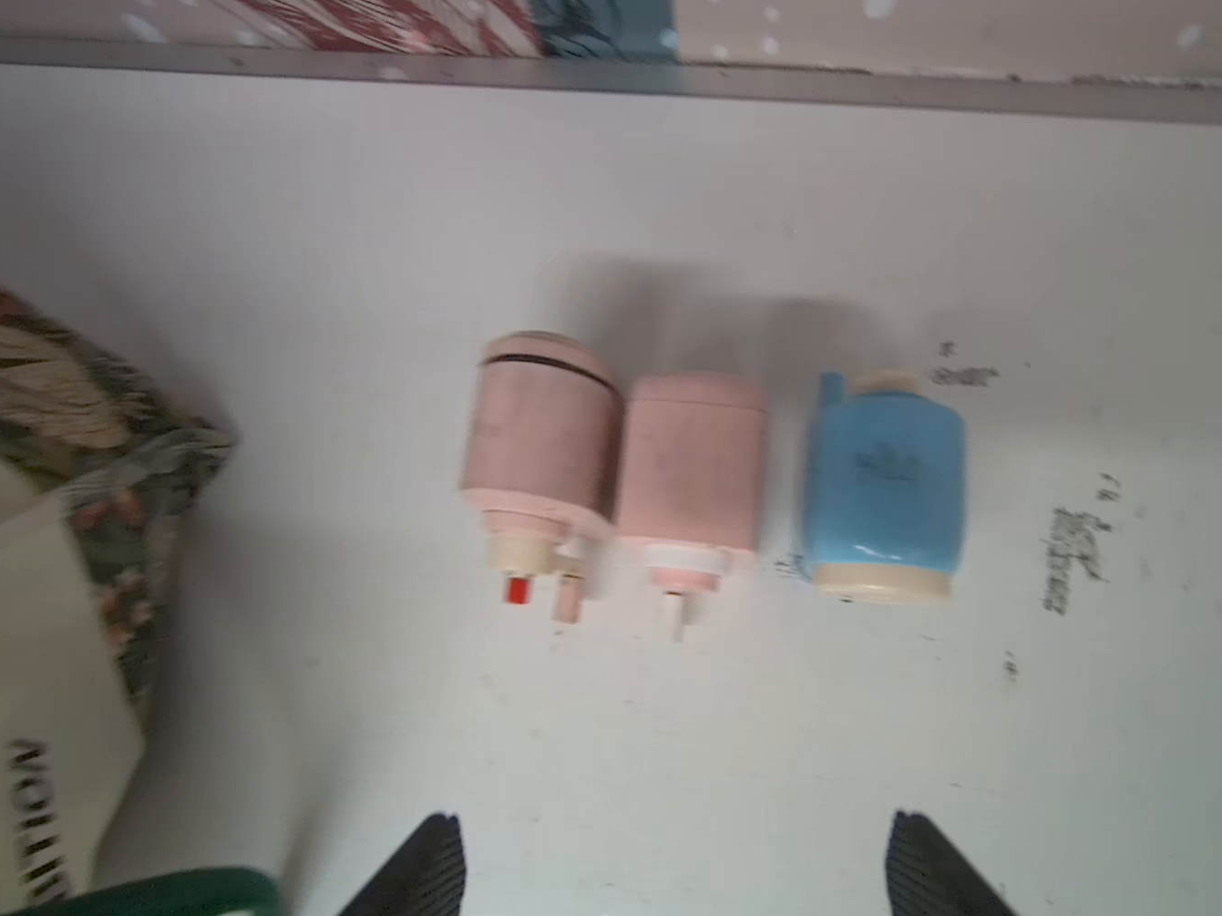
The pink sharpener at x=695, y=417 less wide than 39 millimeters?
No
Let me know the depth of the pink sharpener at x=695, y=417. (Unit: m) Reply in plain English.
Along the camera's viewing axis, the pink sharpener at x=695, y=417 is 0.227 meters out.
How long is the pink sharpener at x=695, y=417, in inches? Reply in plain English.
The real-world length of the pink sharpener at x=695, y=417 comes to approximately 4.4 inches.
